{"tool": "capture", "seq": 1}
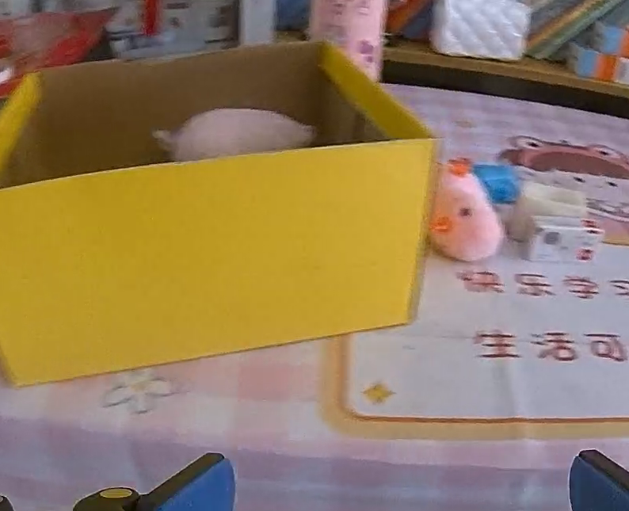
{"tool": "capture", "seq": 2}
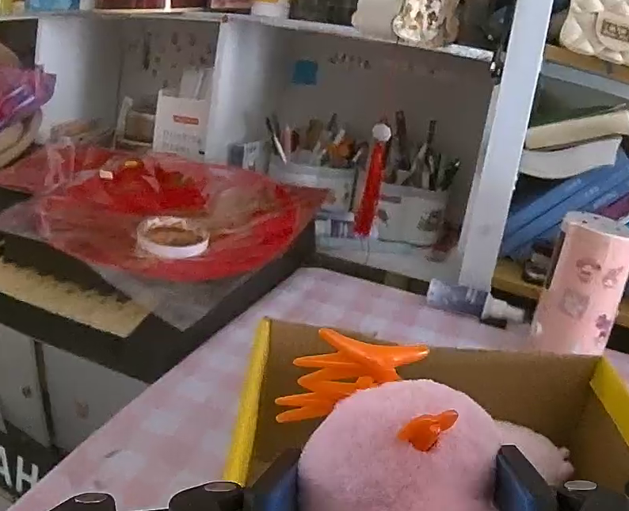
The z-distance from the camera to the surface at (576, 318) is 54.9 cm.
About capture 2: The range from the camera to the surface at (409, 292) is 72.4 cm.
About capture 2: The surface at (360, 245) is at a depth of 83.2 cm.
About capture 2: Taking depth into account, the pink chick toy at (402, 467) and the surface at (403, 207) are 76.5 cm apart.
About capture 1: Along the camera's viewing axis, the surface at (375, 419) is 28.7 cm out.
